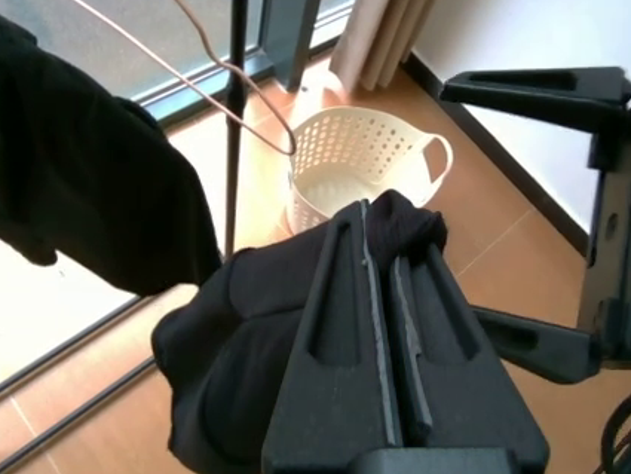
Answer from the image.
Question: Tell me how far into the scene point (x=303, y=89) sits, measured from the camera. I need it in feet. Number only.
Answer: 5.9

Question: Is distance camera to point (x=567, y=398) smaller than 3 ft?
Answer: no

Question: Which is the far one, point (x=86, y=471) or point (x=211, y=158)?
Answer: point (x=211, y=158)

